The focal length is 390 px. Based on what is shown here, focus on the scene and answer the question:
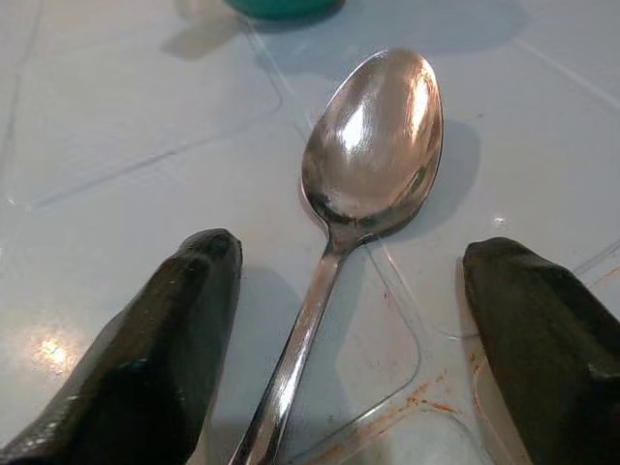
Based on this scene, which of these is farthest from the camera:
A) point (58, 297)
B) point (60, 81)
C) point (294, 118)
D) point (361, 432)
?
point (60, 81)

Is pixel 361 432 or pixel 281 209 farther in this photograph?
pixel 281 209

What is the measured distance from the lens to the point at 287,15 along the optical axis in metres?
0.189

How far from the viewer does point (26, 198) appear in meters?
0.133

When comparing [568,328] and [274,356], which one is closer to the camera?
[568,328]

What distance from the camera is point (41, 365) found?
0.097m

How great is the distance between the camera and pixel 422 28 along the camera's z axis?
186mm

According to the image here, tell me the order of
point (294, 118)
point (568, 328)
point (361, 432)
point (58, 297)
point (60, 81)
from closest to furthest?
point (568, 328), point (361, 432), point (58, 297), point (294, 118), point (60, 81)

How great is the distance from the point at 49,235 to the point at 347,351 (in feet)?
0.323

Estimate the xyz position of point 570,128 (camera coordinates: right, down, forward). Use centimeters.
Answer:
(9.1, -3.4, 13.7)

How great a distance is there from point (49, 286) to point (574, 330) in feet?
0.412

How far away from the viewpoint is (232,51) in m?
0.184

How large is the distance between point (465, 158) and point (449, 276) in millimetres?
47

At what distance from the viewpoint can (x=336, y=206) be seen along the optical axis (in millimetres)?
111

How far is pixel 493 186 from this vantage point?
4.82 inches

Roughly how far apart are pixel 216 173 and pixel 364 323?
72 millimetres

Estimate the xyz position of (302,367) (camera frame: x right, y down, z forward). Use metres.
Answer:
(-0.002, 0.033, 0.091)

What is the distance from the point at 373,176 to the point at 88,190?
0.096m

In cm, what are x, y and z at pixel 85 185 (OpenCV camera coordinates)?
(-7.8, -1.4, 13.5)

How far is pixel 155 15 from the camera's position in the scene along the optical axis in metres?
0.214

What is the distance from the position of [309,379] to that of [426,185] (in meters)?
0.061

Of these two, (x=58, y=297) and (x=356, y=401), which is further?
(x=58, y=297)

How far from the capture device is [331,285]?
104 millimetres
